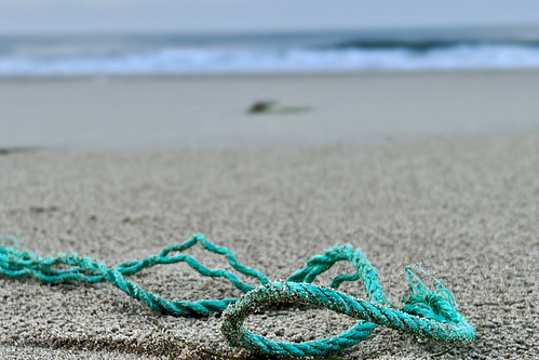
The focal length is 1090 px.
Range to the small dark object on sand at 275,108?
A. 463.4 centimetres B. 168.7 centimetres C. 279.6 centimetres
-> B.
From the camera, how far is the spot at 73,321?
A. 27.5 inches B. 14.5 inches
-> A.
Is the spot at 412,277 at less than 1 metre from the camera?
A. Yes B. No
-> A.
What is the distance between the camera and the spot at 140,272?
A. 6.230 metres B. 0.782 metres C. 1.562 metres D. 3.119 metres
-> B.
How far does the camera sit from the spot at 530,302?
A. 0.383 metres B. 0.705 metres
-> B.
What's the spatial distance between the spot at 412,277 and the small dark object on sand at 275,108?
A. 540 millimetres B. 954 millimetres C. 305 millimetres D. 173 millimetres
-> B.
